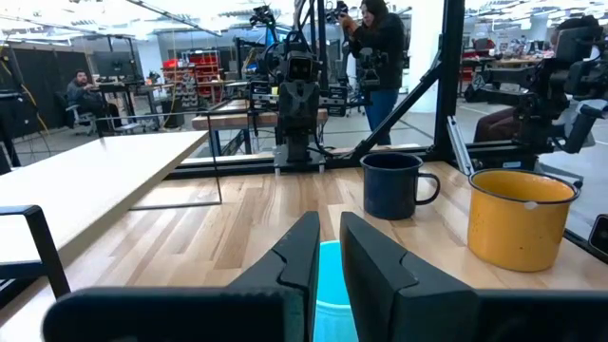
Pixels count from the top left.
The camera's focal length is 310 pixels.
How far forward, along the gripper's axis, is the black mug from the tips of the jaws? Close to 35.5 cm.
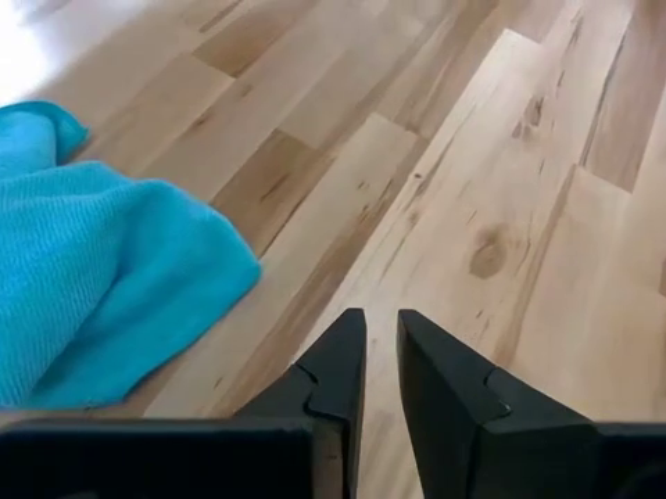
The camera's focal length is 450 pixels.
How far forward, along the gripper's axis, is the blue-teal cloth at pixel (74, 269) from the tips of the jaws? Close to 7.0 cm.
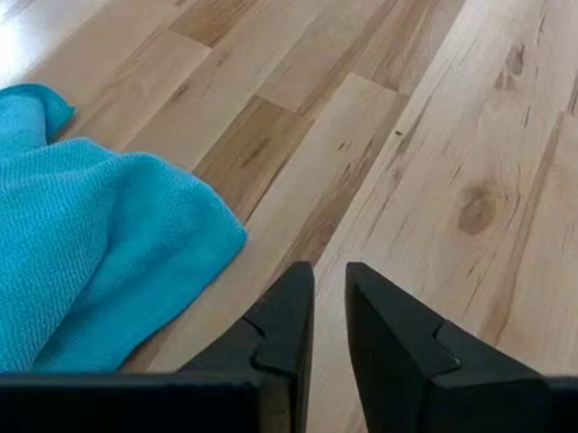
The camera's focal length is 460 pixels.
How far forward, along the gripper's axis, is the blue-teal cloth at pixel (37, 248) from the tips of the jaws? Close to 6.8 cm.
